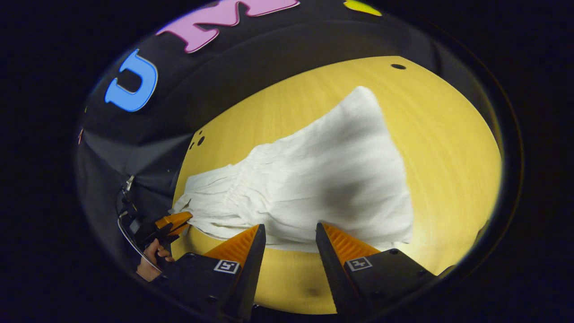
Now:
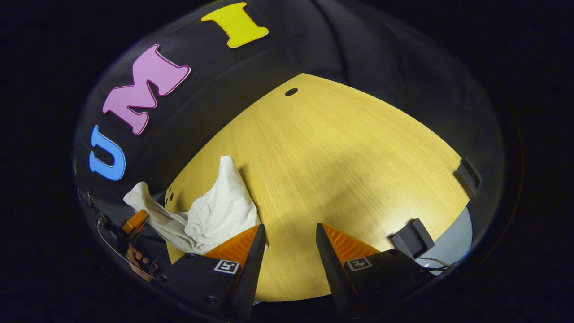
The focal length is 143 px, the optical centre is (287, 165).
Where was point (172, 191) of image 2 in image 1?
[204, 134]
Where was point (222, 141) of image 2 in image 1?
[303, 87]
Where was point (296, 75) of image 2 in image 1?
[392, 55]
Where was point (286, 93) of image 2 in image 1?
[389, 66]
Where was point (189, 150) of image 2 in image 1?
[247, 88]
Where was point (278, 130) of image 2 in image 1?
[396, 96]
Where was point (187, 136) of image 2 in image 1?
[254, 69]
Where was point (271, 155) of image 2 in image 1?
[397, 119]
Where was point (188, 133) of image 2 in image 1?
[258, 65]
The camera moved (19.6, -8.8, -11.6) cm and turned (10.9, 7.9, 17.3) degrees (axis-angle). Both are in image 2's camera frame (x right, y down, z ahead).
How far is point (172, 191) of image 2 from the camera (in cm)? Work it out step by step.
Match in image 1: (204, 134)
Lens distortion: too large to triangulate
Depth by eye ≈ 62.8 cm
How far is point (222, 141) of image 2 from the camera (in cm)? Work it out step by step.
Match in image 1: (303, 87)
Lens distortion: too large to triangulate
Depth by eye ≈ 55.9 cm
